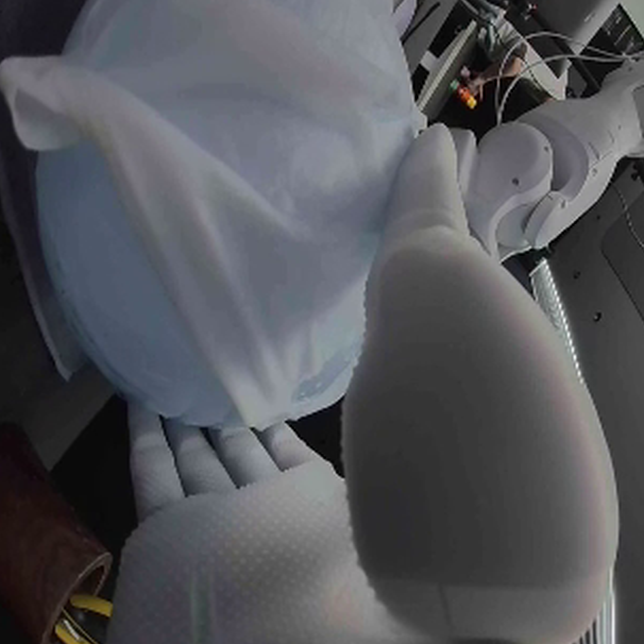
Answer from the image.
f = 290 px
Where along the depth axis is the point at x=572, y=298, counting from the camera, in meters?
1.714

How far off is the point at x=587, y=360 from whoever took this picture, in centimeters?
136.1

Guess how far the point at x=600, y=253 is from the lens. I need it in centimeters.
157.1

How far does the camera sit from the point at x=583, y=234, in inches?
72.9

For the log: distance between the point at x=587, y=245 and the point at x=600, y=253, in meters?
0.211

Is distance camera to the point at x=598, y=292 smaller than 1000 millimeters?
no

